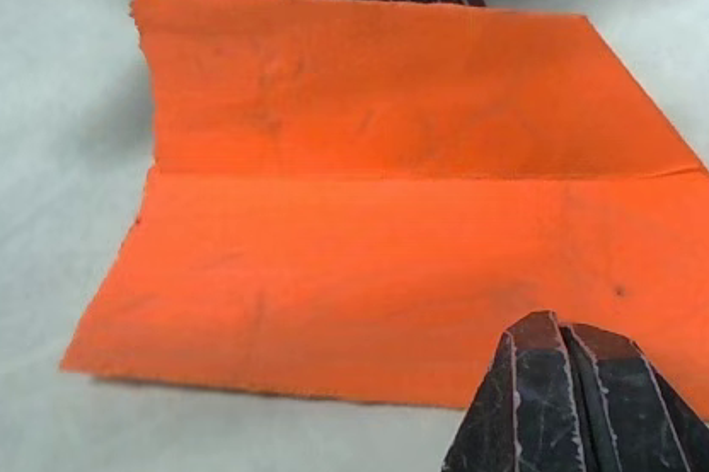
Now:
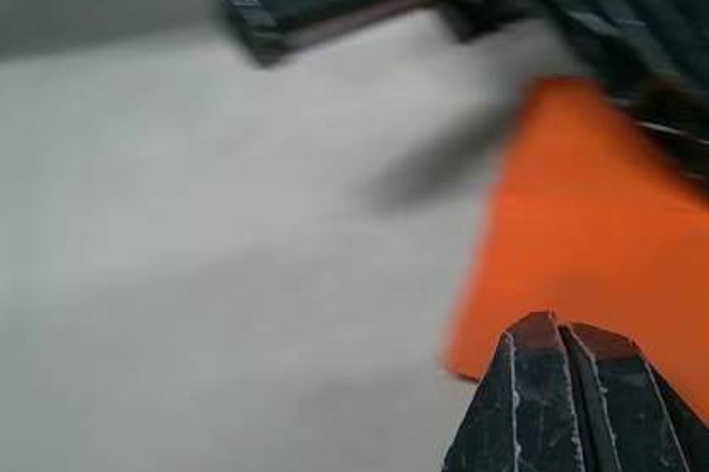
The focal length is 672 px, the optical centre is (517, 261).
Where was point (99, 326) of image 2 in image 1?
out of view
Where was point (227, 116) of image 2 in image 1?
out of view
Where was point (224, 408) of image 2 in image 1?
out of view
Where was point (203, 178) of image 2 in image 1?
out of view
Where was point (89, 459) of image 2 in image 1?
out of view
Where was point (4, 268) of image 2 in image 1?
out of view
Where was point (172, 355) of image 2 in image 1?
out of view
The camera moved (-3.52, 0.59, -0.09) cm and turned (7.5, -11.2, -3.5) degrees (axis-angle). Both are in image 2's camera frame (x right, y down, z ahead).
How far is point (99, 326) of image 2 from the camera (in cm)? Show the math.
Match in image 1: out of view, so can't triangulate
Estimated depth ≈ 10.3 cm
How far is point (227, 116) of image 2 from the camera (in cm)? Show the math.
Match in image 1: out of view, so can't triangulate
Estimated depth ≈ 13.2 cm
